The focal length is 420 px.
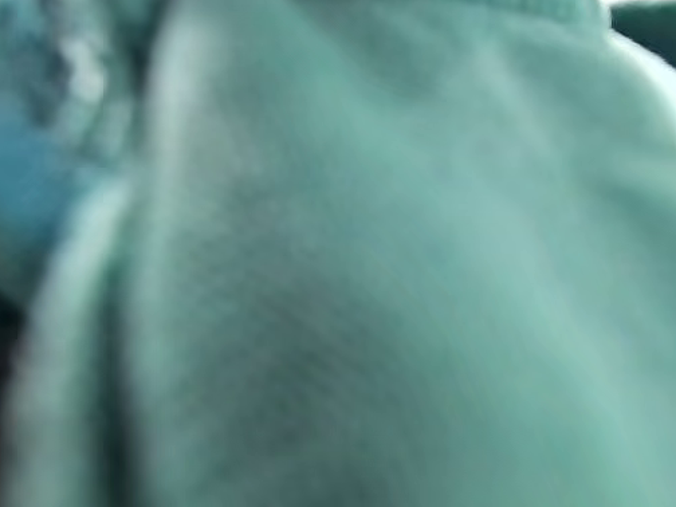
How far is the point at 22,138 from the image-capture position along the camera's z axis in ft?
0.21

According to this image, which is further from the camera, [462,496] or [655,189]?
[655,189]

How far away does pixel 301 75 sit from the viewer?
0.06 metres

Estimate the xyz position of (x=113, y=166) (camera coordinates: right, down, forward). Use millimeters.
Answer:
(-32, -12, 60)

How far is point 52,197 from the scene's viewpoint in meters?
0.06

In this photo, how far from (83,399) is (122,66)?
0.160ft

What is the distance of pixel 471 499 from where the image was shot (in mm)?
43

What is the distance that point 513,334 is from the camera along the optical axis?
5.3cm

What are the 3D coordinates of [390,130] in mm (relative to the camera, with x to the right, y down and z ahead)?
(8, -19, 64)

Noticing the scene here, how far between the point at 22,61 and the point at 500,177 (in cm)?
7.6

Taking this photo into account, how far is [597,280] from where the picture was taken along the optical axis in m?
0.06

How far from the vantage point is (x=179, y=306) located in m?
0.05

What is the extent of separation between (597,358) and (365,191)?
1.50 inches

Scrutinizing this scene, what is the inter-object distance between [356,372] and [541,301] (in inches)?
1.10

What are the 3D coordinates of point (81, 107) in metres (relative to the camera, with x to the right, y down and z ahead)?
(-0.039, -0.022, 0.064)

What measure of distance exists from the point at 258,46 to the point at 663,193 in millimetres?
69

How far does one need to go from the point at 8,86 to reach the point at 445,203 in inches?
2.67

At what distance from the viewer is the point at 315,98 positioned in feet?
0.20

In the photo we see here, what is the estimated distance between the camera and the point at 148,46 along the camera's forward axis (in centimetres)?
6.6

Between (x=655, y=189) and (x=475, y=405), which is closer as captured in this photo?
(x=475, y=405)
